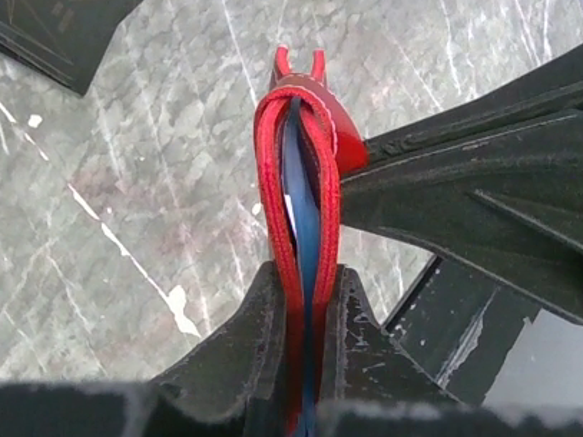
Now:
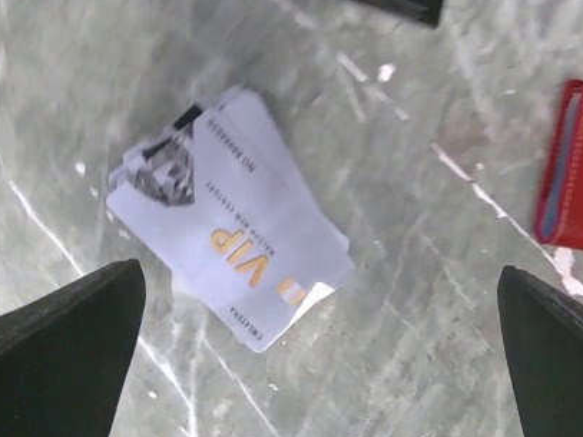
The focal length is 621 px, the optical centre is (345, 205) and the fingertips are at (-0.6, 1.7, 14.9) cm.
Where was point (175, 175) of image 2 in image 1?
out of view
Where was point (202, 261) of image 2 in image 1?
out of view
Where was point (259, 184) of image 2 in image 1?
out of view
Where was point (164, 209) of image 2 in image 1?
out of view
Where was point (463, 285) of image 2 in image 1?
[82, 307]
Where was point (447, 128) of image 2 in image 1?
[83, 174]
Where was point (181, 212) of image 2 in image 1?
out of view
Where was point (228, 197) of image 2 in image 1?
out of view
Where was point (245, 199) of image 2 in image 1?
out of view
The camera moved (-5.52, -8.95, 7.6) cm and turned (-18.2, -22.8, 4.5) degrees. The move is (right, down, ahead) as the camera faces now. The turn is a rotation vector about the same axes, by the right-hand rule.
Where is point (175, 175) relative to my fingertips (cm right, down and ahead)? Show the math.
In image 1: out of view, so can't triangulate
Depth ≈ 23.2 cm
Right of the camera = (x − centre x) × depth ÷ focal length = (175 − 345) × 23.2 ÷ 621 = -6.4 cm
Down from the camera = (y − centre y) × depth ÷ focal length = (175 − 205) × 23.2 ÷ 621 = -1.1 cm
From the fingertips = (right, down, depth) − fingertips = (-6.4, -1.1, 23.2) − (-0.6, 1.7, 14.9) = (-5.8, -2.8, 8.3) cm
Is that point where the fingertips would close? no
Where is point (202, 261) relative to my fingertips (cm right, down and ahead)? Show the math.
In image 1: out of view, so can't triangulate
Depth ≈ 23.9 cm
Right of the camera = (x − centre x) × depth ÷ focal length = (202 − 345) × 23.9 ÷ 621 = -5.5 cm
Down from the camera = (y − centre y) × depth ÷ focal length = (261 − 205) × 23.9 ÷ 621 = 2.2 cm
From the fingertips = (right, down, depth) − fingertips = (-5.5, 2.2, 23.9) − (-0.6, 1.7, 14.9) = (-4.9, 0.5, 9.0) cm
Is that point where the fingertips would close? no
